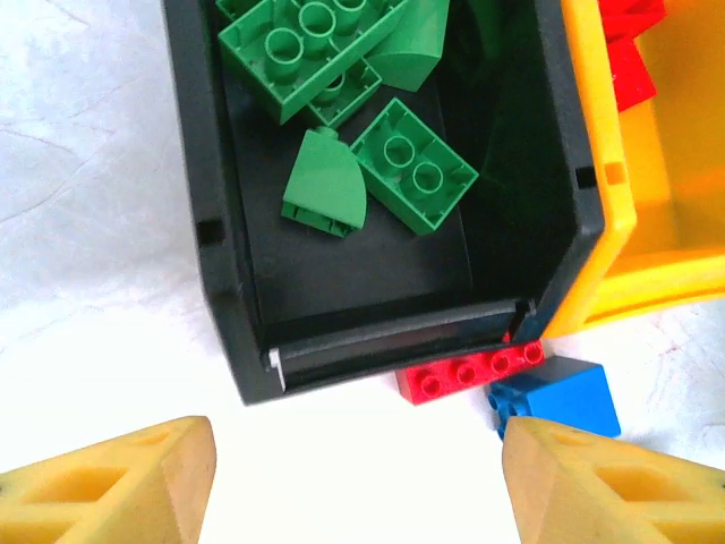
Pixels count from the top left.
Prompt: Locate the black bin at pixel x=216, y=227 first; is the red lego at pixel x=470, y=372 on its left or right side in the image? Format: JSON
Response: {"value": "right"}

Prompt: Measured from the camera, is the red lego at pixel x=470, y=372 farther or closer than the black bin at pixel x=216, y=227? Format: JSON
Response: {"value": "farther"}

Prompt: The direction from the black bin at pixel x=216, y=227 to the red lego at pixel x=470, y=372 in the image: down or up? Format: JSON
Response: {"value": "down"}

